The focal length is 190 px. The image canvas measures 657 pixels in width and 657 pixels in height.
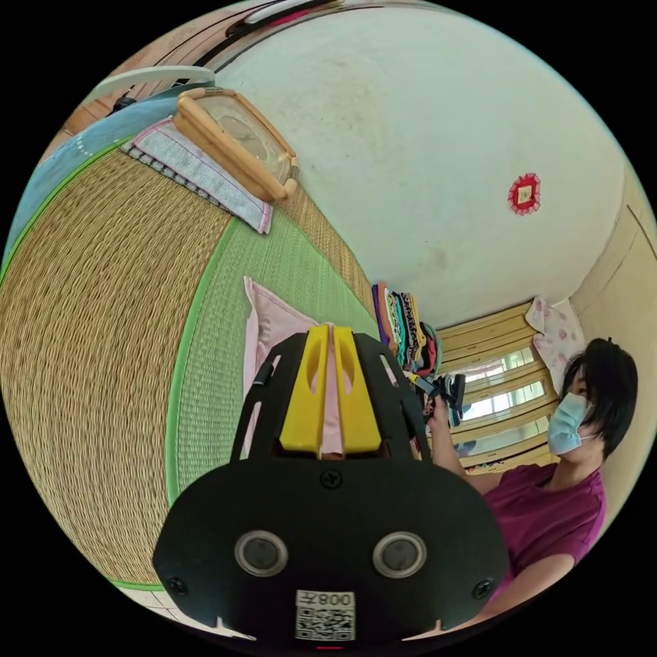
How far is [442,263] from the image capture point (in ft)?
4.230

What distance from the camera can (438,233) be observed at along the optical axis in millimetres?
1024

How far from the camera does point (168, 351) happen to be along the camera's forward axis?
0.690 ft

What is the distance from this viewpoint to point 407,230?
3.387ft

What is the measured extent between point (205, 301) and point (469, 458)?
2.747m

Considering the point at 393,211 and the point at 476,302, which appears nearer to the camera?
the point at 393,211

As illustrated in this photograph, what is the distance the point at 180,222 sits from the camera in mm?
252

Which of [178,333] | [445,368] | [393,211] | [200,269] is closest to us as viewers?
[178,333]

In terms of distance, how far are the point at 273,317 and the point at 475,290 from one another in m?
2.049

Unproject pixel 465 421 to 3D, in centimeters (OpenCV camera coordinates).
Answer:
(165.5, 107.5, 185.2)

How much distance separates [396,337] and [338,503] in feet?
4.316

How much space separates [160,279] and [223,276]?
0.409 ft

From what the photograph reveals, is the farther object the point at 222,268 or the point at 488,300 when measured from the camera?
the point at 488,300

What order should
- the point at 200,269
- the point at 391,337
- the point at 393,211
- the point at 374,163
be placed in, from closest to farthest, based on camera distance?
1. the point at 200,269
2. the point at 374,163
3. the point at 393,211
4. the point at 391,337

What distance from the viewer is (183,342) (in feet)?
0.765

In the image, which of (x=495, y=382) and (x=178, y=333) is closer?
(x=178, y=333)

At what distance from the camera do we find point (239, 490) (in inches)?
1.65

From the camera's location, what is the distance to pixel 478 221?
893mm

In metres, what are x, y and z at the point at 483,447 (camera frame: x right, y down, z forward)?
(1.840, 1.360, 1.615)

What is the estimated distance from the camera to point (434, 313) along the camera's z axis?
6.634ft

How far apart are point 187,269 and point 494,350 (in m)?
2.821

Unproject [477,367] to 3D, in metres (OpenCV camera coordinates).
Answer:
(1.842, 0.421, 1.968)

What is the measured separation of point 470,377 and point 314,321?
93.21 inches
